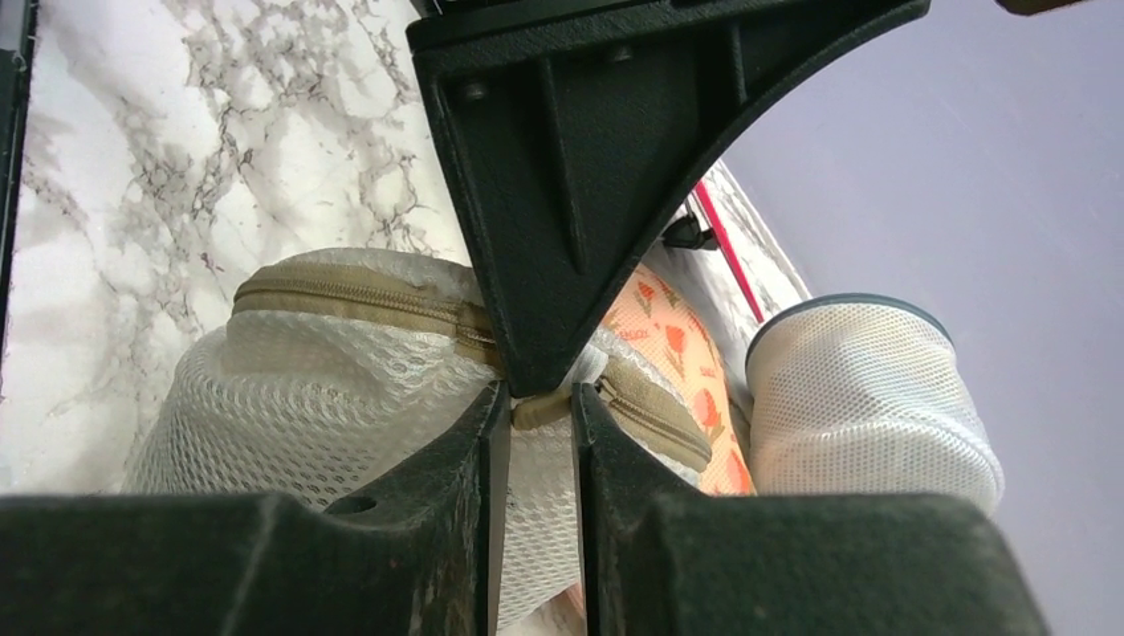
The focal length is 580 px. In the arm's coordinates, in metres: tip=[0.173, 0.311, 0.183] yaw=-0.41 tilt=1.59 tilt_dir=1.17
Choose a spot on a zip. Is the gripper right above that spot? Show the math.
Zip: pixel (361, 297)
Where the gripper would land: (539, 392)
Offset right in the picture ≈ -0.048 m
Offset up in the picture ≈ 0.015 m
Picture right, in the arm's axes = (cos(yaw), sin(yaw)) = (cos(-0.41), sin(-0.41)) = (0.917, -0.399)
Picture up, in the arm's axes = (-sin(yaw), cos(yaw)) = (0.399, 0.917)
Move = offset right * picture right + offset up * picture up = -0.048 * (0.917, -0.399) + 0.015 * (0.399, 0.917) = (-0.038, 0.033) m
Target = tip + move = (0.173, 0.311) + (-0.038, 0.033) = (0.135, 0.344) m
Length of the move = sqrt((-0.038)^2 + 0.033^2) = 0.050 m
Lined up (within 0.02 m)? 0.050 >= 0.02, so no
